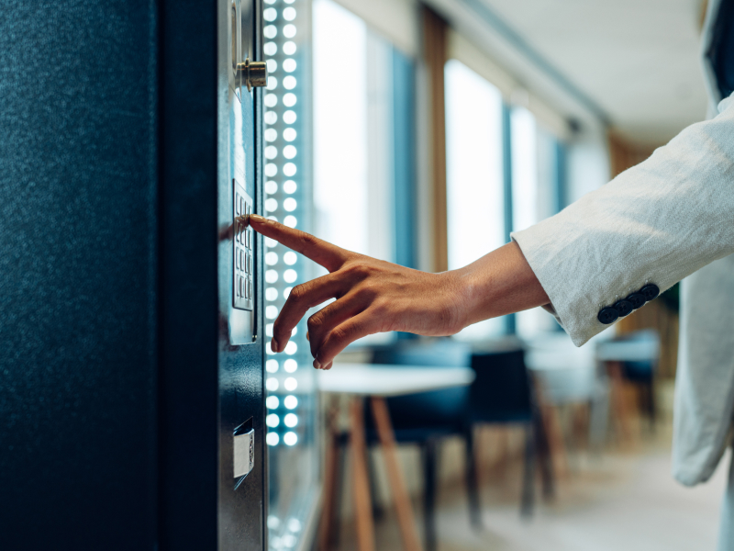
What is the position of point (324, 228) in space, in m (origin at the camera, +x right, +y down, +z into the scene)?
(-0.24, -0.27, 3.31)

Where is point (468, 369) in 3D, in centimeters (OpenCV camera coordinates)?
(55, 51, 321)

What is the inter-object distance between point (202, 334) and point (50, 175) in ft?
0.55

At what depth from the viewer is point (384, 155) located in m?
3.98

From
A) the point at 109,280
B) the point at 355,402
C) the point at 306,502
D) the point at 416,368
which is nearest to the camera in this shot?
the point at 109,280

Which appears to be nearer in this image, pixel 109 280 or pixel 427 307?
pixel 109 280

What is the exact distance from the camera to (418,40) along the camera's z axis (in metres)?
4.12

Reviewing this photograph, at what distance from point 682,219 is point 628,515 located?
324cm

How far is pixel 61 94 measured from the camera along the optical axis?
446mm

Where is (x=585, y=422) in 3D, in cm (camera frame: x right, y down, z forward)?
(219, 147, 588)

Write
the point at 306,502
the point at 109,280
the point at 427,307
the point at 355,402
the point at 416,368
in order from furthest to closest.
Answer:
1. the point at 416,368
2. the point at 355,402
3. the point at 306,502
4. the point at 427,307
5. the point at 109,280

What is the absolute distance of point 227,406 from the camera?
0.44m

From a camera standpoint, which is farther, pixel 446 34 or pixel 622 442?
pixel 622 442

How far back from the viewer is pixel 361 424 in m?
2.42

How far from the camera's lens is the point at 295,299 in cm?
53

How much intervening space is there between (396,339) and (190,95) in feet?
11.4

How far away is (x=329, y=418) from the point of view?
2.99m

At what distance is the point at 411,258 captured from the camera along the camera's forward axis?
4.11 meters

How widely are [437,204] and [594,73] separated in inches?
117

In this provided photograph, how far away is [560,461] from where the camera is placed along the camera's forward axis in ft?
15.2

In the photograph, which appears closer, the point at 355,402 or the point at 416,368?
the point at 355,402

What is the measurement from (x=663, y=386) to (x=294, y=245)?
953 centimetres

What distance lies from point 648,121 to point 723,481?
17.3ft
